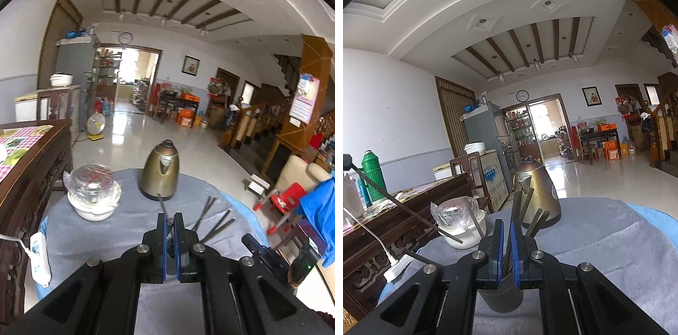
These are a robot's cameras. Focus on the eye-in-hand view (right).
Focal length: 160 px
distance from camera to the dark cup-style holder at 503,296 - 19.7 cm
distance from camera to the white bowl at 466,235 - 44.9 cm
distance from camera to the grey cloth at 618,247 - 27.8 cm
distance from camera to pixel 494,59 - 284.7 cm
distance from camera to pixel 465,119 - 302.7 cm
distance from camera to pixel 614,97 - 362.5 cm
